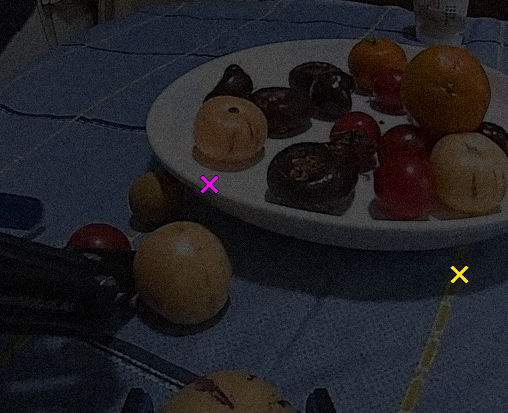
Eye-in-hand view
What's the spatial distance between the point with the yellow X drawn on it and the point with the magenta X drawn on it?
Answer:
around 11.8 cm
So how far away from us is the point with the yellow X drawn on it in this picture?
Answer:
around 20.4 cm
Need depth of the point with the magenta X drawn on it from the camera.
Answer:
around 20.8 cm
